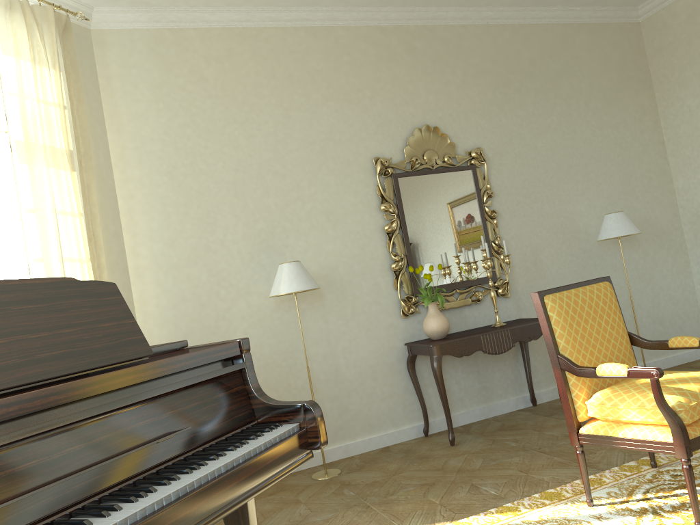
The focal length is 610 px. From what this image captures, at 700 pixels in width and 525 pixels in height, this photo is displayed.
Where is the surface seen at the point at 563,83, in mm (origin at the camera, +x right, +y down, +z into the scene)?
(2066, -1735, 5862)

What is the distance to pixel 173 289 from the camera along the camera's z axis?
14.6 ft

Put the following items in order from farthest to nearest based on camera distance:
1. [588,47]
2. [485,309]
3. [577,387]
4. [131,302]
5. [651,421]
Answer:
[588,47] → [485,309] → [131,302] → [577,387] → [651,421]

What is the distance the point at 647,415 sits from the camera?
2709 millimetres

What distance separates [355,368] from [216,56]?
269 centimetres

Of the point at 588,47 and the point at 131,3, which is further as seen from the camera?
the point at 588,47

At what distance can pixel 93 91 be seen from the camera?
172 inches

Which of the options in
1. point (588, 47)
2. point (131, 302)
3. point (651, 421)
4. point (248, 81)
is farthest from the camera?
point (588, 47)

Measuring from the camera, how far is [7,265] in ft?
12.7

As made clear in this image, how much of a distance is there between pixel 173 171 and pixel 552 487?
3320 millimetres

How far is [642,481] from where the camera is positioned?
3.18m

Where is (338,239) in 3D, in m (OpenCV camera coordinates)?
(-0.09, -0.19, 4.91)

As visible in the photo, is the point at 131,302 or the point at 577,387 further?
the point at 131,302

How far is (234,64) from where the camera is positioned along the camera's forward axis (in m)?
4.78

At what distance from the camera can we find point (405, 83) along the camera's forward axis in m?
5.28

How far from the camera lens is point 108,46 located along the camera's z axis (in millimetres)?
4477

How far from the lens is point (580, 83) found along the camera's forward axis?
5.93 m

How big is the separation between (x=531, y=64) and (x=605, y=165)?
122cm

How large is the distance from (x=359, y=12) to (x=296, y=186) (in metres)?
1.62

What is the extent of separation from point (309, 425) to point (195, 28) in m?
3.73

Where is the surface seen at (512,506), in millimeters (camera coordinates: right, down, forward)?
(845, 1272, 3156)

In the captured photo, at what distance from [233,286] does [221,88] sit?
60.9 inches

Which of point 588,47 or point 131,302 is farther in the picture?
point 588,47
